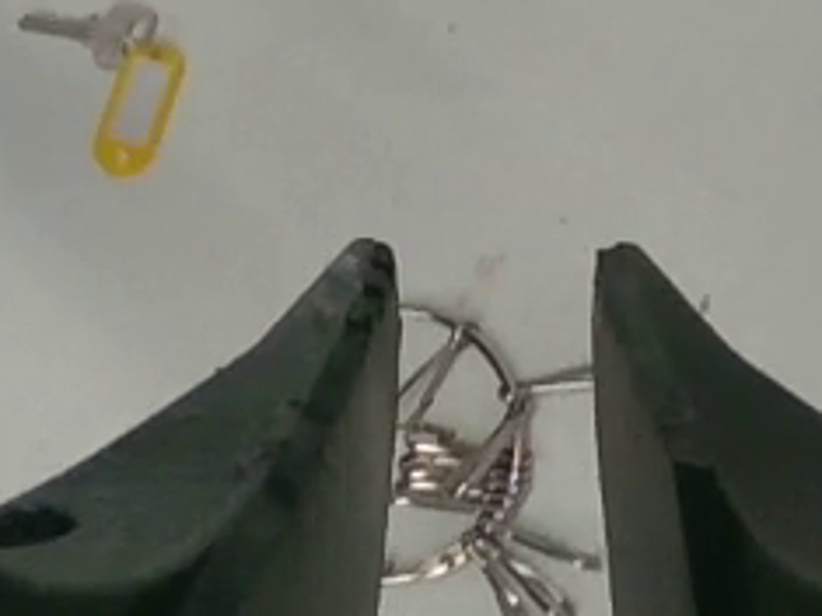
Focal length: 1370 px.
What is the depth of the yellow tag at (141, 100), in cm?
47.9
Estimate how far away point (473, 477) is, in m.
0.407
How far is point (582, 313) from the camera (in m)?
0.419
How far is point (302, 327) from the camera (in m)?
0.112
